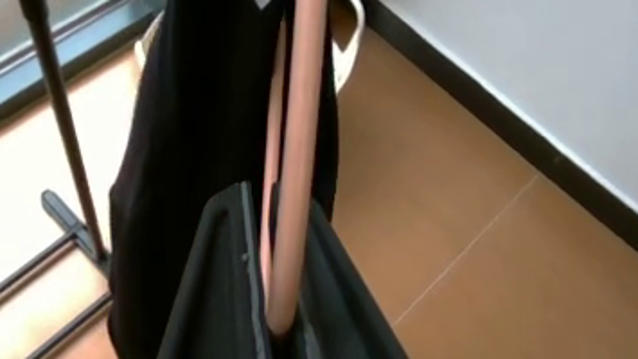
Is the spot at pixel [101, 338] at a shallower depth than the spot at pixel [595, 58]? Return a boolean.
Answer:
true
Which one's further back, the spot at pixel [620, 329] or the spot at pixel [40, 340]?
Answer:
spot at pixel [620, 329]
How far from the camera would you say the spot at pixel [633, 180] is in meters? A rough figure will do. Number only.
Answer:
1.5
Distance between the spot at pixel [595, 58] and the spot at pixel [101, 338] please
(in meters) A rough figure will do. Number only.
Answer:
1.2
